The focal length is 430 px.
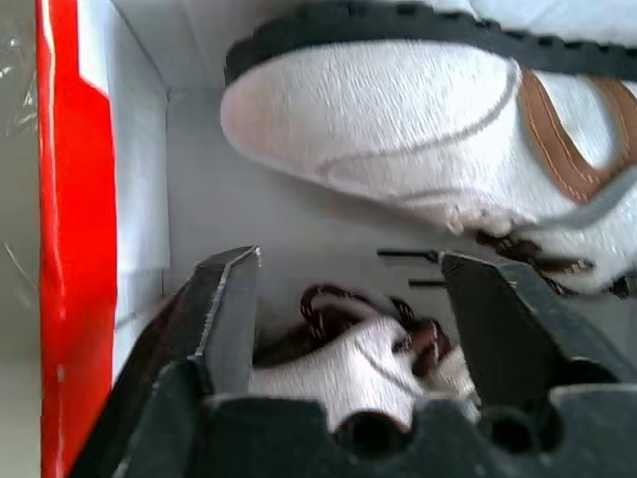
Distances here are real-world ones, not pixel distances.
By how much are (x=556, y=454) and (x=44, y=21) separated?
0.348 feet

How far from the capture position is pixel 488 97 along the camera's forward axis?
0.102 meters

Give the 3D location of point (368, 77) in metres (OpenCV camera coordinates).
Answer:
(0.011, -0.037, 0.098)

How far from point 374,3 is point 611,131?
0.235 ft

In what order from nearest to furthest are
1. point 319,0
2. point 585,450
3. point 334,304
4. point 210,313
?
1. point 585,450
2. point 210,313
3. point 319,0
4. point 334,304

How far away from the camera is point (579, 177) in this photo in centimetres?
11.0

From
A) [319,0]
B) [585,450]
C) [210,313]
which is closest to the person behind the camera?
[585,450]

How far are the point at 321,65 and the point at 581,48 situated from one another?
2.83 inches

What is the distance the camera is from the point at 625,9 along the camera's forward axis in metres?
0.107

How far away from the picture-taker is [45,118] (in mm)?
76

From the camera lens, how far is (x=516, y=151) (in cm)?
10.7

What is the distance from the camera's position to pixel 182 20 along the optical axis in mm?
119

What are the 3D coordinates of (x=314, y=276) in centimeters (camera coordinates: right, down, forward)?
(-0.2, 1.4, 16.0)

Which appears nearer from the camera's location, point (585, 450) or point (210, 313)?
point (585, 450)

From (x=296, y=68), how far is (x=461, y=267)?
0.065 m

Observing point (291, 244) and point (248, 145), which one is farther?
point (291, 244)

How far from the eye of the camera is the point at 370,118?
9.9cm

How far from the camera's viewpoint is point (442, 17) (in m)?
0.101

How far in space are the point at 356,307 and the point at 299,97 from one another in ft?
0.262

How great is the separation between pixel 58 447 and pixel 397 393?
81mm

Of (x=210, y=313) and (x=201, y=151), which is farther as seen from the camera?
(x=201, y=151)

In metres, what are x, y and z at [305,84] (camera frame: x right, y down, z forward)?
(-0.003, -0.036, 0.100)

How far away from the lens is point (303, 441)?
0.174 feet
